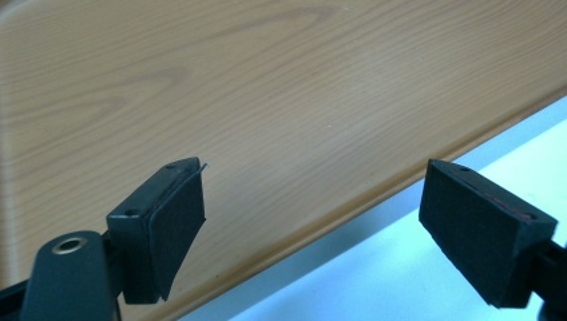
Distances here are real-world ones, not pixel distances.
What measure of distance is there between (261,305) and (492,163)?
0.414ft

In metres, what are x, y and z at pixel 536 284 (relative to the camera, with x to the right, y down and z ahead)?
(0.055, 0.027, 0.062)

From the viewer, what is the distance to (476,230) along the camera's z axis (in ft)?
0.23

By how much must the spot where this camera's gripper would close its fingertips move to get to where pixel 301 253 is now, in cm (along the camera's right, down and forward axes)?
(-0.2, 3.2, 0.9)

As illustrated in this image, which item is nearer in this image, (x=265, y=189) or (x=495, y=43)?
(x=265, y=189)

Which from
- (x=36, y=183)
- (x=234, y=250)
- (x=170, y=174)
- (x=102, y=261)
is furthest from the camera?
(x=36, y=183)

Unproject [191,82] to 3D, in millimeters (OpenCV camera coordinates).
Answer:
(-54, -46, 172)

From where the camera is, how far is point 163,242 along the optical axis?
0.07 meters

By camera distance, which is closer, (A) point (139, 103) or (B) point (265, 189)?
(B) point (265, 189)

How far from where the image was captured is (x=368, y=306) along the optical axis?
0.383 ft

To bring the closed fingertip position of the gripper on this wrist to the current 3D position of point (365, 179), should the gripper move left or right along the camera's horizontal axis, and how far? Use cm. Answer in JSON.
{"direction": "right", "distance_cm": 2.9}

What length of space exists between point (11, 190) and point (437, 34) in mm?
253

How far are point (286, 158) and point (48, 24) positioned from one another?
20.0 cm

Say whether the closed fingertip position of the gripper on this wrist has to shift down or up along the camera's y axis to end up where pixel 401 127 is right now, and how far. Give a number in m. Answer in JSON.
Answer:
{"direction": "up", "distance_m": 0.024}

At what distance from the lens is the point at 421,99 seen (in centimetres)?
15.5

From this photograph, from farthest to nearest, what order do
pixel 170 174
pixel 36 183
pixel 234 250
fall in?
1. pixel 36 183
2. pixel 234 250
3. pixel 170 174

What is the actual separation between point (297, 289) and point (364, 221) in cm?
4.1

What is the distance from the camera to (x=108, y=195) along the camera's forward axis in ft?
0.47

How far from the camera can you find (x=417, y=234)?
0.418ft

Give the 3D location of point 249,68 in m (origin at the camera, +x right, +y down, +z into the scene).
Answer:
(-0.020, -0.055, 0.173)

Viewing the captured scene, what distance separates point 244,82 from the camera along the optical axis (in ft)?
0.55

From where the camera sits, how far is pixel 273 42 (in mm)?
181

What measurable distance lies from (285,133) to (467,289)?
4.14 inches

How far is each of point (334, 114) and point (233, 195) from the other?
0.223 ft

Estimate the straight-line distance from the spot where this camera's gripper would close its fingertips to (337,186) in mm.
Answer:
29

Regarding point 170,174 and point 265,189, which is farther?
point 265,189

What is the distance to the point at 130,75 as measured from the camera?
0.18 m
